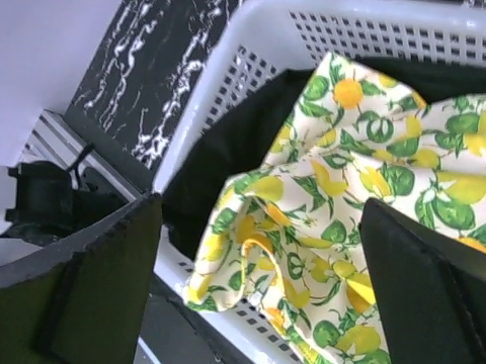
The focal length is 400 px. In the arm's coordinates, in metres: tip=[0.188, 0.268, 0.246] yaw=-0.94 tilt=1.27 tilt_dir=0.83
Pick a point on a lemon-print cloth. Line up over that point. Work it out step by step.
Lemon-print cloth: at (389, 170)
Going straight down, the gripper lands at: (411, 253)
Error right in the picture ~ 0.021 m (as if seen from straight overhead; perspective puts the point's pixel left of the landing spot)
Error up in the picture ~ 0.038 m
Picture right, in the arm's axes = (cos(yaw), sin(yaw)) = (cos(-0.94), sin(-0.94)) = (0.590, -0.808)
Picture up, in the arm's axes = (-sin(yaw), cos(yaw)) = (0.808, 0.590)
Move = error right * picture right + error up * picture up = 0.021 * (0.590, -0.808) + 0.038 * (0.808, 0.590) = (0.043, 0.005) m
Goal = tip + move = (0.188, 0.268) + (0.043, 0.005) = (0.231, 0.273) m
Length of the move = sqrt(0.043**2 + 0.005**2) = 0.043 m
Lined up already (within 0.02 m)? 0.043 >= 0.02, so no
